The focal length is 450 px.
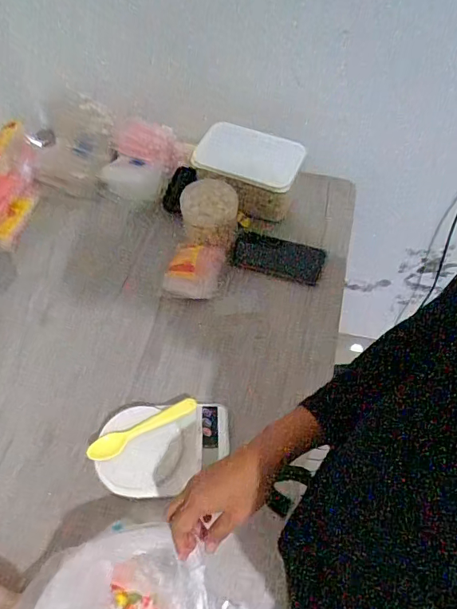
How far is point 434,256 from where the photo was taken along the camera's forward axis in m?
1.13

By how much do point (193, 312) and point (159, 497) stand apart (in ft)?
0.97

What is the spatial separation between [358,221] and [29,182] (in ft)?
2.20

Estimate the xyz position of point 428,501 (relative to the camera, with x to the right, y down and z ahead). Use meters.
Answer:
(0.187, 0.184, 0.386)

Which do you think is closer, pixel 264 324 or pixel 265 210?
pixel 264 324

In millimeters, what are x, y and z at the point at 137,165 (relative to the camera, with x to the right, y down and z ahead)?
(-160, -244, 856)

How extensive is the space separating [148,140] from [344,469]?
2.189 ft

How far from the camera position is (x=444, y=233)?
1075mm

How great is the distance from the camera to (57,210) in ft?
2.78

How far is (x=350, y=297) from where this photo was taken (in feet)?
4.02

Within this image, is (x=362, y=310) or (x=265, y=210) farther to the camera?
(x=362, y=310)

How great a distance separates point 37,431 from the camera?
66.7cm

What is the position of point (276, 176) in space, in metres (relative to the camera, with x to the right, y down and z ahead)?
(0.100, -0.254, 0.944)

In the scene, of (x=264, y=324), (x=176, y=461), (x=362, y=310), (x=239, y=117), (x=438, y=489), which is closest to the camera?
(x=438, y=489)

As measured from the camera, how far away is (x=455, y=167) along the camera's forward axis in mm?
910

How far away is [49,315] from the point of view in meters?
0.76

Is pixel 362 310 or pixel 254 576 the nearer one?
pixel 254 576

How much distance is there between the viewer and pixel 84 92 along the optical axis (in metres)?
0.81

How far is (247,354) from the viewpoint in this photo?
0.75 metres

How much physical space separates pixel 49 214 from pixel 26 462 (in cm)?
43.7

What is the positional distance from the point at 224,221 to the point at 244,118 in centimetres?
20.1

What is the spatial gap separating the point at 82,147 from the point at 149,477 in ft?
1.95

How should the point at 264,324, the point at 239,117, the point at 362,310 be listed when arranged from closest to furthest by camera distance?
the point at 264,324
the point at 239,117
the point at 362,310
